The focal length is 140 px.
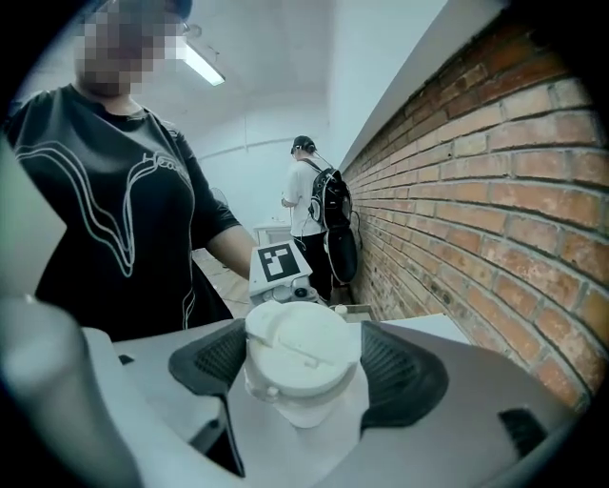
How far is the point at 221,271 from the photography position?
2316 millimetres

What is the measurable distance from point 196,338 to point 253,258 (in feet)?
0.470

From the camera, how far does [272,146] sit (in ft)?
6.790

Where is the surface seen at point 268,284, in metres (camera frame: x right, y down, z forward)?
(-0.046, 0.047, 0.176)

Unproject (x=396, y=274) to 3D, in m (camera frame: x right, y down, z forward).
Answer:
(0.434, 0.132, 0.607)

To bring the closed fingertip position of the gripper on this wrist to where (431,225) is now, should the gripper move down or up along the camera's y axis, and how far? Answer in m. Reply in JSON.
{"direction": "up", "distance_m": 0.123}

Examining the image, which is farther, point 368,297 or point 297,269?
point 368,297

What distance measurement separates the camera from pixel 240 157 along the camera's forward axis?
7.011 feet

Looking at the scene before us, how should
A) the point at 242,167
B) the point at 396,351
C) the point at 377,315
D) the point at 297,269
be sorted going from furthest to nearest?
the point at 242,167 > the point at 377,315 > the point at 297,269 > the point at 396,351

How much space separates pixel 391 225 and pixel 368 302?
23.41 inches

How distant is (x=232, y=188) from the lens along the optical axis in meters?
2.294

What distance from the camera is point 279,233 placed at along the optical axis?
1885 mm

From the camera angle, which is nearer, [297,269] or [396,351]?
[396,351]

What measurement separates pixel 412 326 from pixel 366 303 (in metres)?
0.783

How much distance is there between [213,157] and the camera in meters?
2.158

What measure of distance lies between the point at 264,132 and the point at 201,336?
112.00 inches

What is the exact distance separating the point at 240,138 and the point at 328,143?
5.012 ft

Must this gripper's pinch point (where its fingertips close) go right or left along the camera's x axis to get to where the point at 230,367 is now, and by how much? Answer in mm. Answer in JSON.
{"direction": "left", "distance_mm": 35}

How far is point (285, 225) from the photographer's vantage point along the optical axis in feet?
6.150

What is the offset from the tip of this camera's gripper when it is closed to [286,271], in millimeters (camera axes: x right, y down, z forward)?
(-17, -20, 86)

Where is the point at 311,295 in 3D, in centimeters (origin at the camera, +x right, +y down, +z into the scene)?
(0.9, 6.7, 19.0)

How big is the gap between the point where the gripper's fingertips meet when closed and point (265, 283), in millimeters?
81

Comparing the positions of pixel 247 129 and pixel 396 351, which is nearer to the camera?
pixel 396 351

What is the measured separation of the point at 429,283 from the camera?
375 mm

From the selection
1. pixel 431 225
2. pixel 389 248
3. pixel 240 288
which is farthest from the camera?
pixel 240 288

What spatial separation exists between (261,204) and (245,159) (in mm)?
841

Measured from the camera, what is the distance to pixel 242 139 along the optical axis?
203.6cm
